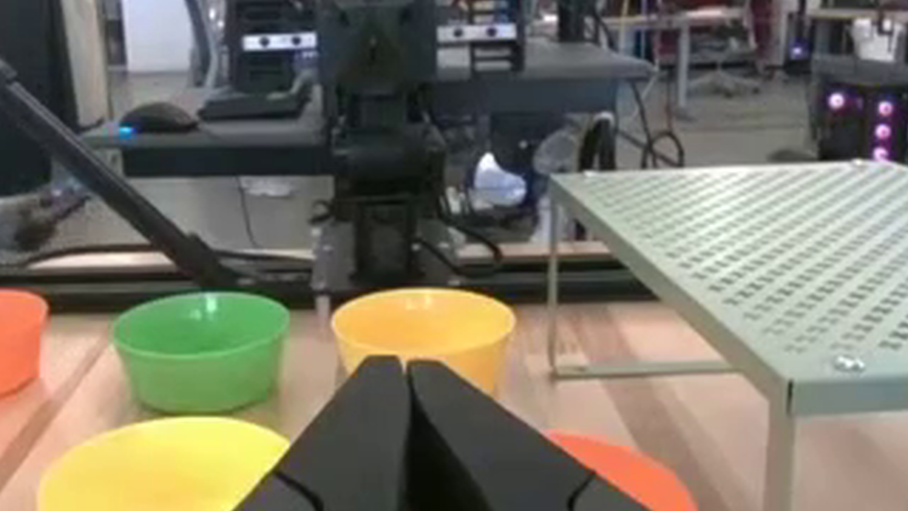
Still short of the yellow bowl @ 146,486 after the jaws advance 10 centimeters straight ahead? Answer in JSON.
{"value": true}
What direction, left or right, puts the gripper in line with the yellow bowl @ 146,486? Answer in JSON.
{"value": "left"}
Homework: in the wrist camera image, how far above or below the gripper axis is the yellow bowl @ 146,486? I need it in cm. Answer in JSON. Count up as positive.
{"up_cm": -22}
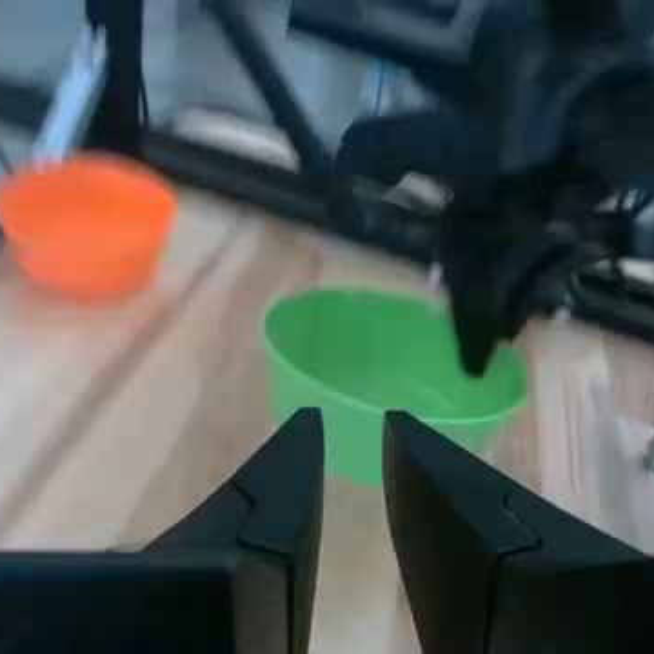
Still short of the orange bowl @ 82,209 after the jaws advance 21 centimeters straight ahead? Answer in JSON.
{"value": true}
What direction, left or right, puts the gripper in line with the orange bowl? Answer in JSON.
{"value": "left"}
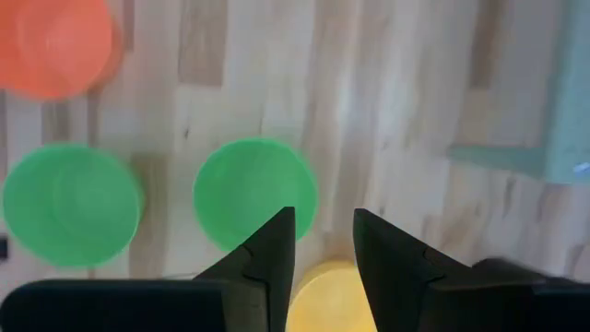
Still short of the yellow bowl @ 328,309 after the jaws advance 10 centimeters straight ahead? Answer in JSON.
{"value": true}
What direction, left or right, puts the gripper in line with the yellow bowl? Answer in JSON.
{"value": "right"}
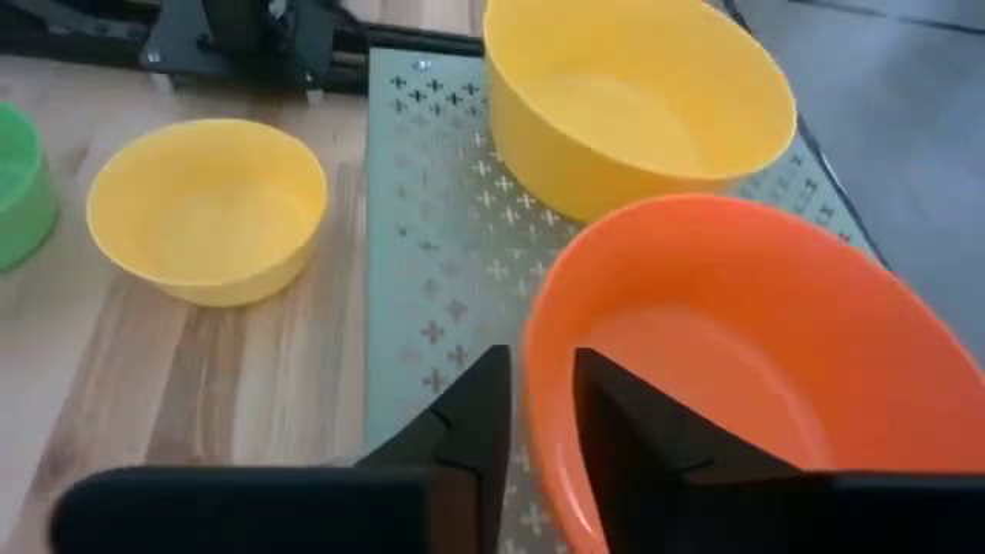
Still short of the yellow bowl @ 207,206 after the jaws advance 9.3 centimeters straight ahead? Answer in JSON.
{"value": true}
What direction, left or right, puts the gripper in line with the orange bowl @ 713,291? Answer in JSON.
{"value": "right"}
